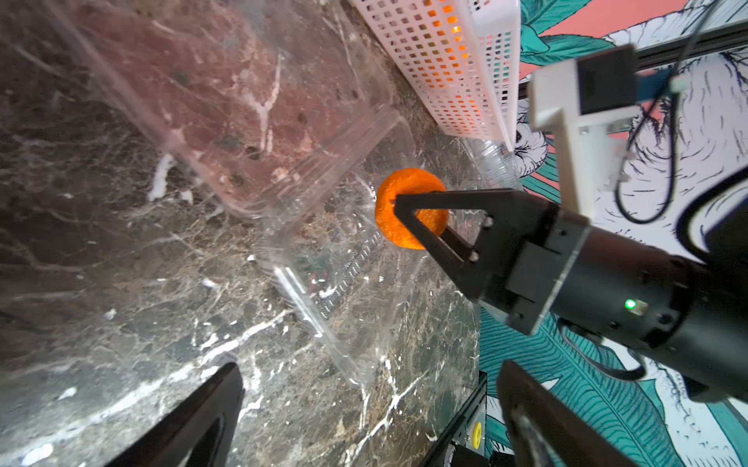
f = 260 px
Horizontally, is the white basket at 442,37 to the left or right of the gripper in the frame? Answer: right
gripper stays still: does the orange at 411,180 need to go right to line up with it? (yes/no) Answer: no
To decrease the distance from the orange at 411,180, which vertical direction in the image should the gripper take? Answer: up
